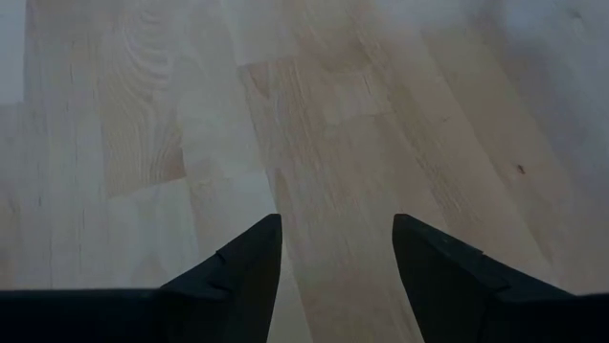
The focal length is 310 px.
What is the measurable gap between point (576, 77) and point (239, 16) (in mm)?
243

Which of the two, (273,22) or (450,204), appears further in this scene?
(273,22)

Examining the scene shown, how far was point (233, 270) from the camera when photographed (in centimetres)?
6.5

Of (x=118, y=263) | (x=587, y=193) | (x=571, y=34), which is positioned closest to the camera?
(x=118, y=263)

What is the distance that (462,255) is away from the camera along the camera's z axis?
72 millimetres

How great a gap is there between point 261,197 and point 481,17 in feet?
0.70

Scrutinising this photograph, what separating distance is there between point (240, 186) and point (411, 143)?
0.10m

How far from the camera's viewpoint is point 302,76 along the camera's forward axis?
20.4 centimetres

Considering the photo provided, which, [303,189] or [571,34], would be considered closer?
[303,189]

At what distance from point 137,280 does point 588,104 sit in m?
0.30

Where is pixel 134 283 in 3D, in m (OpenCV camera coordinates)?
(-0.084, 0.055, 0.152)

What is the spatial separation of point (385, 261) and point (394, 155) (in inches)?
2.44

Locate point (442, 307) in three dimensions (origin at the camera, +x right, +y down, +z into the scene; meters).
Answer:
(0.033, 0.032, 0.073)

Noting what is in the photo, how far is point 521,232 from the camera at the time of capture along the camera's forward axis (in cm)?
17.0

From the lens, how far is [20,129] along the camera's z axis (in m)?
0.18

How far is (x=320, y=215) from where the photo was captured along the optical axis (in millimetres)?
169

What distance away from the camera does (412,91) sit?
0.20 metres

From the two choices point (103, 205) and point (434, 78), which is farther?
point (434, 78)

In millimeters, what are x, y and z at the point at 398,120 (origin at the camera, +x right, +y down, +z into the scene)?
(59, -32, 195)

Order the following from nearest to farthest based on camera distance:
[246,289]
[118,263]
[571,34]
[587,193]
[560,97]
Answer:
[246,289], [118,263], [587,193], [560,97], [571,34]

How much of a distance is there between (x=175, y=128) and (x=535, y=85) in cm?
24.0

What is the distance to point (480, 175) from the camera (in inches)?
7.17

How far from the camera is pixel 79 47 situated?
0.21m
